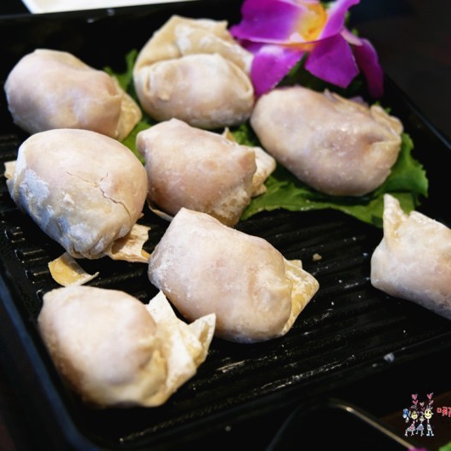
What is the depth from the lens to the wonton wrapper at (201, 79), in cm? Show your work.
Edges: (133, 72), (250, 72)
Actual size across the line of sight: about 4.6 cm
Apparent size = 250 - 133 = 117 px
Focal length: about 900 px
Depth = focal length * actual size / apparent size = 900 * 4.6 / 117 = 35.4 cm
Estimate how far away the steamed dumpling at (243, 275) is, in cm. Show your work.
Edges: (159, 239), (295, 321)
Actual size across the line of sight: about 5.1 cm
Apparent size = sqrt((295 - 159)^2 + (321 - 239)^2) = 159 px
Depth = focal length * actual size / apparent size = 900 * 5.1 / 159 = 28.9 cm
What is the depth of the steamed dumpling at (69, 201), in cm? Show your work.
Edges: (7, 188), (147, 188)
Actual size across the line of sight: about 4.7 cm
Apparent size = 147 - 7 = 140 px
Depth = focal length * actual size / apparent size = 900 * 4.7 / 140 = 30.2 cm
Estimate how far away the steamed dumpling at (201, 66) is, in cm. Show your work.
Edges: (133, 72), (250, 72)
Actual size across the line of sight: about 4.6 cm
Apparent size = 250 - 133 = 117 px
Depth = focal length * actual size / apparent size = 900 * 4.6 / 117 = 35.4 cm
